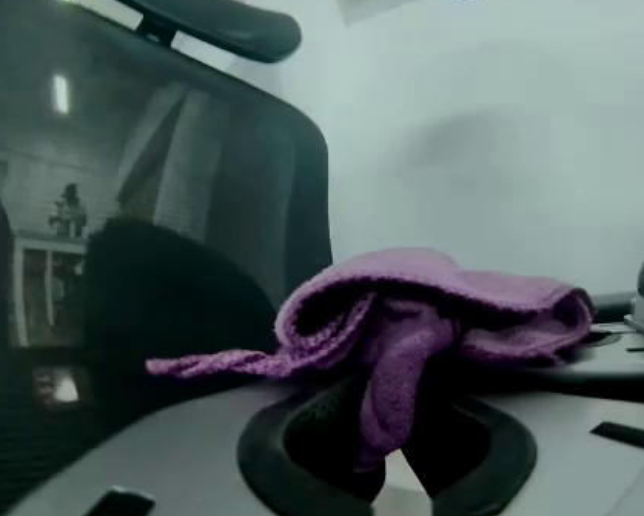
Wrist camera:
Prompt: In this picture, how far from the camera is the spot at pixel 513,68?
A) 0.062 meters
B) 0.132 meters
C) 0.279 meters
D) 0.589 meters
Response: C

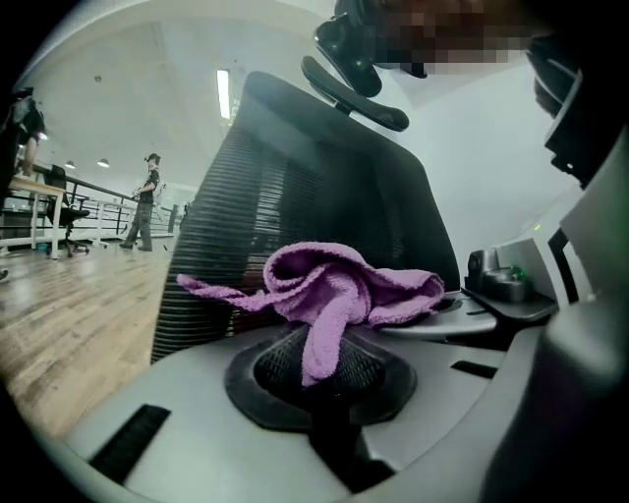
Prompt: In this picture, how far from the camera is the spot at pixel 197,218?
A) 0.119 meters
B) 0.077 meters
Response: A

